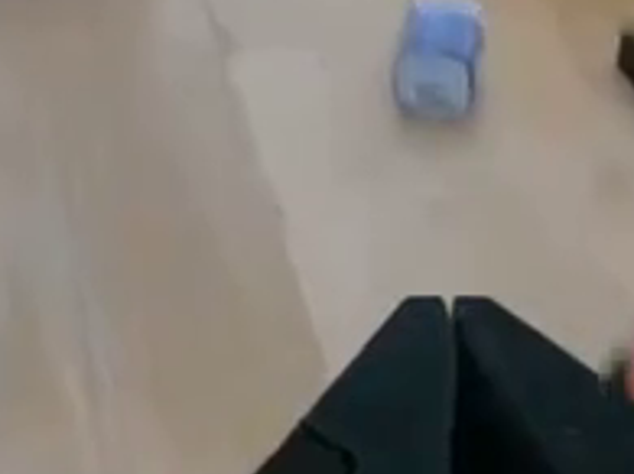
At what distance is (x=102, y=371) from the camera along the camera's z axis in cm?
30.2

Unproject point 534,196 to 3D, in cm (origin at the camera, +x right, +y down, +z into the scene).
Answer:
(7.3, -1.4, 35.4)

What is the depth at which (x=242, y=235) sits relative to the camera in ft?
1.117

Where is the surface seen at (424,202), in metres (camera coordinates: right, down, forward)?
(0.036, -0.012, 0.351)

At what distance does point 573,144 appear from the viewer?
14.71 inches

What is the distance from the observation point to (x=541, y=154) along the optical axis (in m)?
0.369

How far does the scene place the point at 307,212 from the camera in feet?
1.141

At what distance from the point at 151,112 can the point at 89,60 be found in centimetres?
4.4

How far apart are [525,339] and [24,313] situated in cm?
24.8

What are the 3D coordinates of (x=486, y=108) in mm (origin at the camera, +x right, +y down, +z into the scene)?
(63, -48, 388)

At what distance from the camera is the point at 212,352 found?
30.6 centimetres

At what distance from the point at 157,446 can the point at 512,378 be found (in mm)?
212

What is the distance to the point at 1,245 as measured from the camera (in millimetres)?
339

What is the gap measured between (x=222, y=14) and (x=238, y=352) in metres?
0.180

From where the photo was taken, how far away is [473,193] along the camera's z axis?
35.5 cm

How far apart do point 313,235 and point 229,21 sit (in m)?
0.131

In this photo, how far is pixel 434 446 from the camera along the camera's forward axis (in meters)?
0.073
